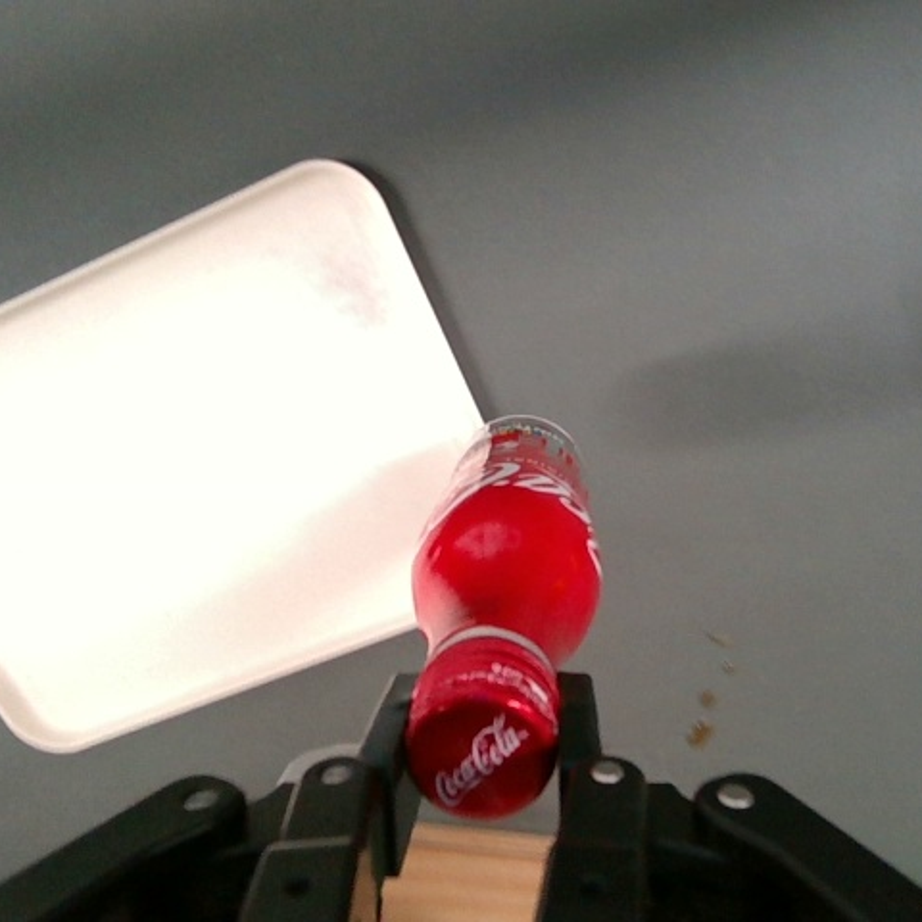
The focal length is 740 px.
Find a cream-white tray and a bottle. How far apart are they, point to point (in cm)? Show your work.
Cream-white tray: pixel (156, 479), depth ~ 43.7 cm
Bottle: pixel (502, 556), depth ~ 17.3 cm
Offset across the image ~ 21.5 cm
Depth offset = 43.7 - 17.3 = 26.4 cm
Total distance = sqrt(offset across the image**2 + depth offset**2) = sqrt(21.5**2 + 26.4**2) = 34.0 cm
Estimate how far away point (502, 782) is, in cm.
12.4
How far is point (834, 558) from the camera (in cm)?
45.6
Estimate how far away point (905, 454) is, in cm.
43.6
